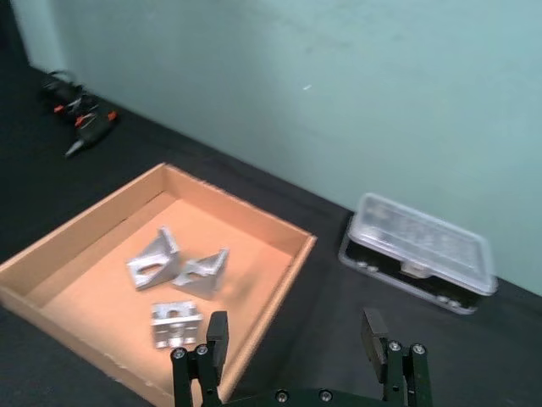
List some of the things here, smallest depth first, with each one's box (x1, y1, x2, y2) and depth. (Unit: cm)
- silver metal bracket: [152, 301, 203, 348]; 25.4 cm
- shallow cardboard box: [0, 164, 315, 406]; 29.8 cm
- silver metal bracket: [173, 248, 230, 299]; 30.0 cm
- silver metal bracket: [127, 226, 180, 290]; 32.6 cm
- clear plastic case: [348, 193, 497, 296]; 36.6 cm

